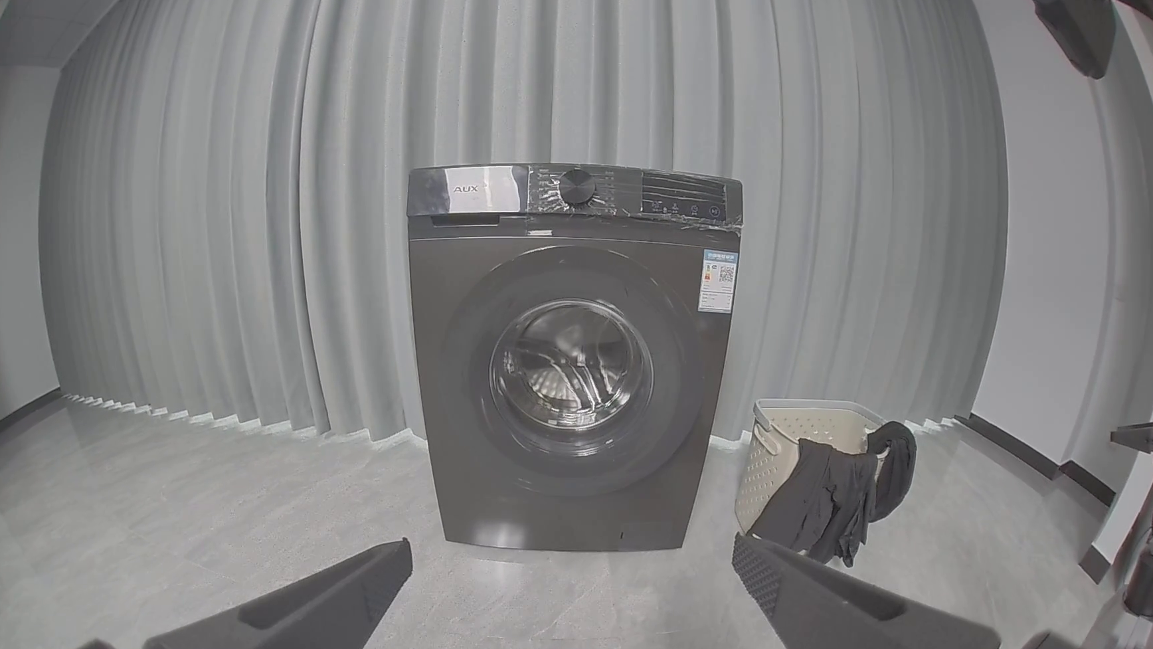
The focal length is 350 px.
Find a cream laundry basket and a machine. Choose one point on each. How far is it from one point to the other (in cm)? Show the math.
Cream laundry basket: pixel (833, 422), depth ≈ 85.8 cm
Machine: pixel (572, 295), depth ≈ 57.5 cm
Gap across the image ≈ 83.0 cm
Depth gap = 85.8 − 57.5 = 28.3 cm
Straight-line distance = √(gap across the image² + depth gap²) = √(83.0² + 28.3²) = 87.7 cm
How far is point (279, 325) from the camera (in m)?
1.08
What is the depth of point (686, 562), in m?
0.76
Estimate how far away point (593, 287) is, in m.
0.56
